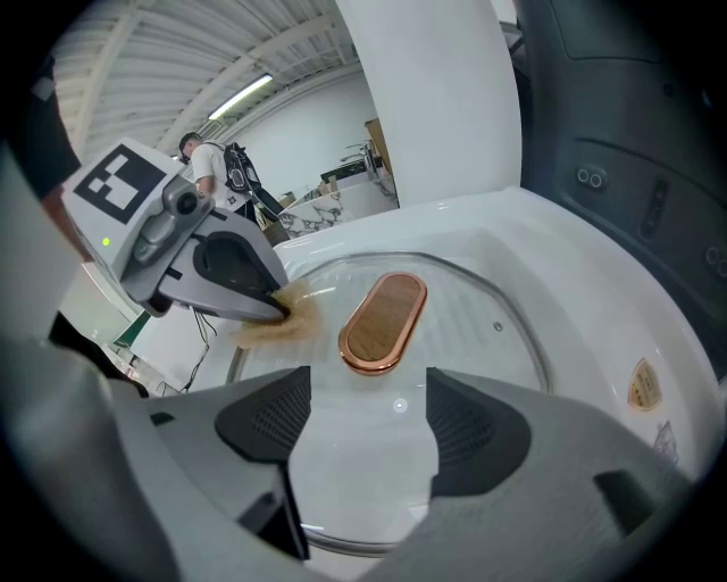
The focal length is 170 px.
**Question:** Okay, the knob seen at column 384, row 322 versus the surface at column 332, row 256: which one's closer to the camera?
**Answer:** the knob seen at column 384, row 322

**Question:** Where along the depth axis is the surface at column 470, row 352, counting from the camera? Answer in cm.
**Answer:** That's 14.8 cm.

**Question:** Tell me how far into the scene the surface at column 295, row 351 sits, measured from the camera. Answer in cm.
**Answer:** Roughly 18.9 cm.

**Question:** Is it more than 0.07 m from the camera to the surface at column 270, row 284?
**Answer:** yes

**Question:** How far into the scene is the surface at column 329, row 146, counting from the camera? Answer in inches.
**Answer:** 115.6 in from the camera.

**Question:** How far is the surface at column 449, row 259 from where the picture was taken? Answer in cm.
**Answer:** About 24.2 cm from the camera.

